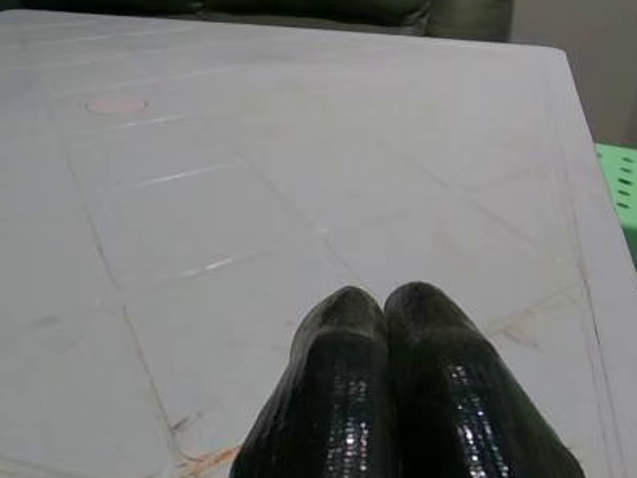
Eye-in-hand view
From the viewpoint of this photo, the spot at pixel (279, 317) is 27.9 centimetres away.
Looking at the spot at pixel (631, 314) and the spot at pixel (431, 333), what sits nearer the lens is the spot at pixel (431, 333).
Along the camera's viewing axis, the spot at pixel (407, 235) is 35.1 centimetres out.
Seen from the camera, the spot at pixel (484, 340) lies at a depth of 7.8 centimetres.
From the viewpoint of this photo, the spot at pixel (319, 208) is 37.9 centimetres away.
